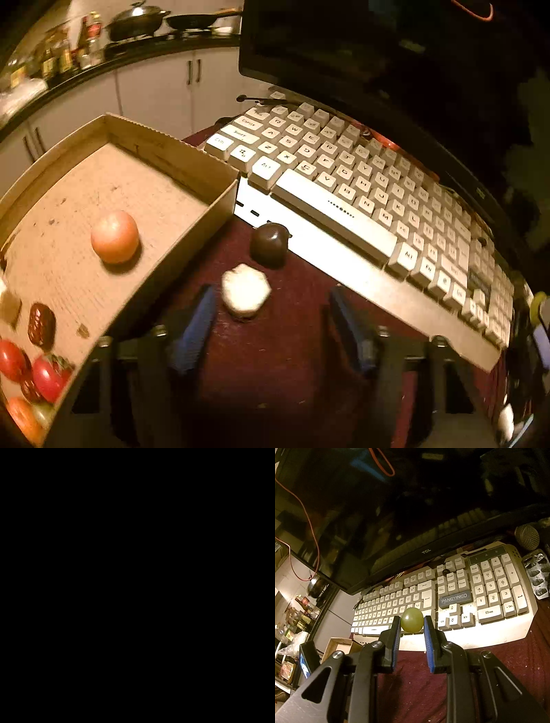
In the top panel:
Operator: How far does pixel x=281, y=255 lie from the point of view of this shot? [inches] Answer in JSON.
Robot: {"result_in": 5.2}
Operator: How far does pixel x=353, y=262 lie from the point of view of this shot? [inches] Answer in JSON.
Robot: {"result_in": 5.8}
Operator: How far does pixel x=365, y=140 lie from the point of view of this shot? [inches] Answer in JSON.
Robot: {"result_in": 7.5}
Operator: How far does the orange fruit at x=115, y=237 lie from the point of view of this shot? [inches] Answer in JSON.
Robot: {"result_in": 3.7}
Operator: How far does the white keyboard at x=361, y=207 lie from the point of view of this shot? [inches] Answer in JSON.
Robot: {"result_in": 5.9}
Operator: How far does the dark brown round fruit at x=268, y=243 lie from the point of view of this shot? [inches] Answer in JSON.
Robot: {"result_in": 5.1}
